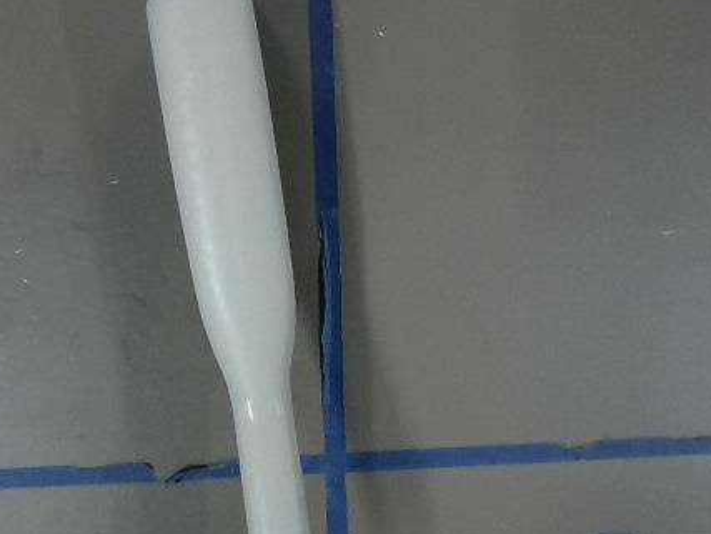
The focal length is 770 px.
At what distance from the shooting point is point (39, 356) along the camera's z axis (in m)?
0.334

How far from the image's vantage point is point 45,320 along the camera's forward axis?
332 mm

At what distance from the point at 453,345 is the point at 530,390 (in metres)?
0.043

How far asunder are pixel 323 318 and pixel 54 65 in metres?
0.157

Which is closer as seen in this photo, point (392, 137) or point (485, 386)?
point (392, 137)

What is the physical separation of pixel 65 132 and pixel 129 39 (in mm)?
47

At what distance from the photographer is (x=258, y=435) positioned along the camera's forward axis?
0.288 meters

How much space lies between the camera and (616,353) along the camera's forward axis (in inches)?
14.36

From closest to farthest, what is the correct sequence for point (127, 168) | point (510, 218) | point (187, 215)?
point (187, 215) → point (127, 168) → point (510, 218)

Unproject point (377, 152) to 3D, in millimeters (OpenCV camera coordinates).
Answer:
(9, -49, 335)

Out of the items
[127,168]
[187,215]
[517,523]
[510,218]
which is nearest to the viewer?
[187,215]

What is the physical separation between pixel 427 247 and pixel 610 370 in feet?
0.343

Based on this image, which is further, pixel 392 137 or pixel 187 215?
pixel 392 137

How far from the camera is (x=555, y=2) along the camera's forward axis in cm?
33.5

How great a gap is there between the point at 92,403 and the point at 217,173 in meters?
0.133

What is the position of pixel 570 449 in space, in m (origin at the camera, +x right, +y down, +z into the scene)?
(0.100, 0.086, 0.370)

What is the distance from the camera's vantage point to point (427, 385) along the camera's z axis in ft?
1.169

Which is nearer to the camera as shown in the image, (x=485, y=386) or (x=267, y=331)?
(x=267, y=331)

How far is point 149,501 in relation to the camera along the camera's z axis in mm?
351

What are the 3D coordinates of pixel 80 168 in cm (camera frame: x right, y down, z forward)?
(-11.7, -4.2, 32.3)

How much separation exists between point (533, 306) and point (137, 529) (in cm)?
21.0

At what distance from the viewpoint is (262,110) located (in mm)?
279

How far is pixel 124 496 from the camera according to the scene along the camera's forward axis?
1.144 ft
